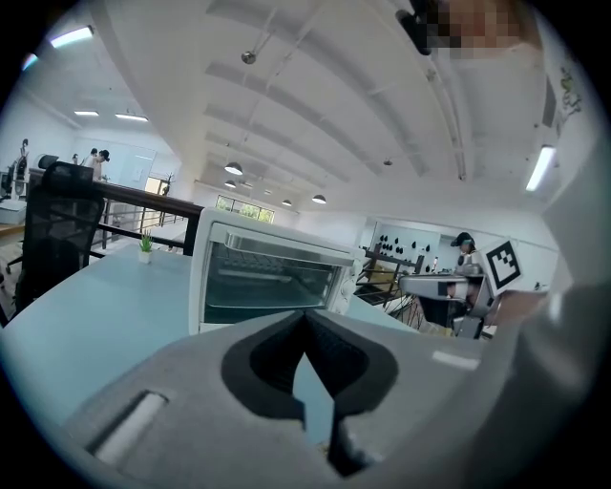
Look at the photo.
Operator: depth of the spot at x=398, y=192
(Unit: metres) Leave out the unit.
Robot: 4.16
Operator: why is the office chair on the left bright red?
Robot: it's not red, it's black.
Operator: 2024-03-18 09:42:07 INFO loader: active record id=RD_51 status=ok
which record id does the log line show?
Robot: the record id in the log is RD_51.
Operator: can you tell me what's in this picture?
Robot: it's a fisheye view past a gripper's dark jaws at a pale blue table with a white countertop appliance and a little potted plant, in a bright white room with a few people in the background.
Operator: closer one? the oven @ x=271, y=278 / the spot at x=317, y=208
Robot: oven @ x=271, y=278
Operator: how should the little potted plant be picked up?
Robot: grip it gently by the pot rather than by the leaves, and keep it upright.
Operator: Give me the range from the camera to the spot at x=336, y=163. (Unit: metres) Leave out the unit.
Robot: 4.69
